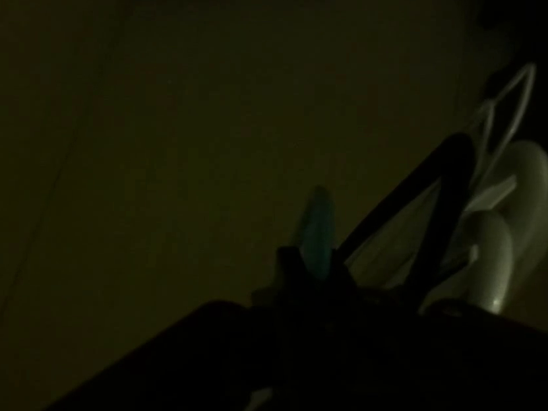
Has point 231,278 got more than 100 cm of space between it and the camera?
no
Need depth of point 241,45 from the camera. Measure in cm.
91.6 cm
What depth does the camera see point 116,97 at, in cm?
92.8 cm
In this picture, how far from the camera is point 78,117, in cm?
91.8 cm
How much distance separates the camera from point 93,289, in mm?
791 mm
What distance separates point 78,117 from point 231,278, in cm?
45.5 cm
